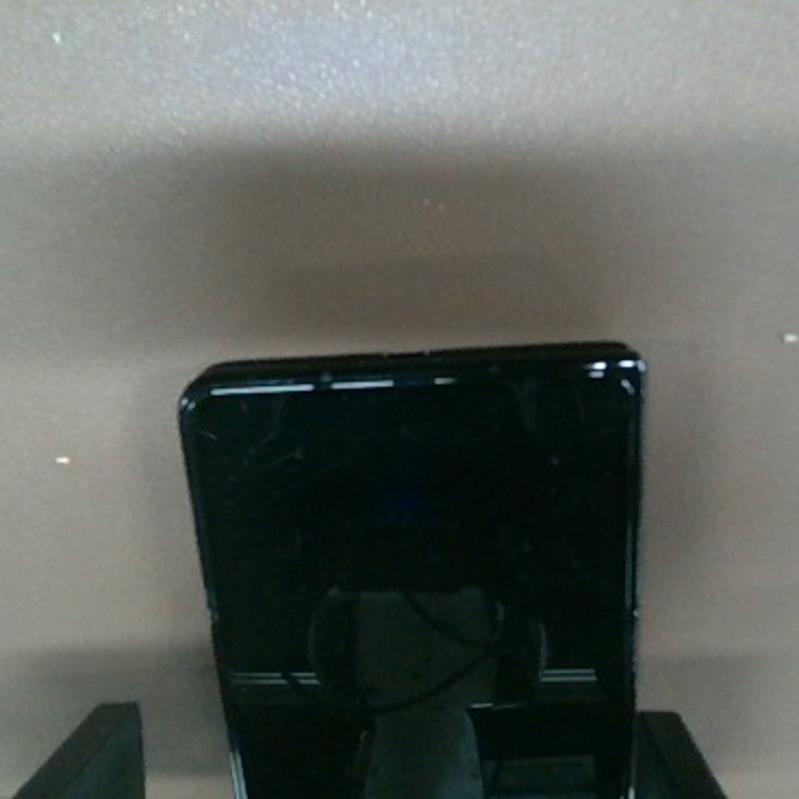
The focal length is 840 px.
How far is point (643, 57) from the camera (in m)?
0.122
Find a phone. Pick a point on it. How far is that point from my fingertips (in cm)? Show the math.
Where the fingertips would meet: at (397, 730), depth ≈ 16.4 cm
Phone: at (459, 480), depth ≈ 13.1 cm
Forward = object depth − fingertip depth = 13.1 − 16.4 = -3.3 cm
Right of the fingertips ≈ 1.2 cm
Down from the fingertips ≈ -5.1 cm
Straight-line distance = √(forward² + right² + down²) = √((-3.3)² + 1.2² + (-5.1)²) = 6.2 cm
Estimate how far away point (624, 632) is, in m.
0.139
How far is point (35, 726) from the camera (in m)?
0.155
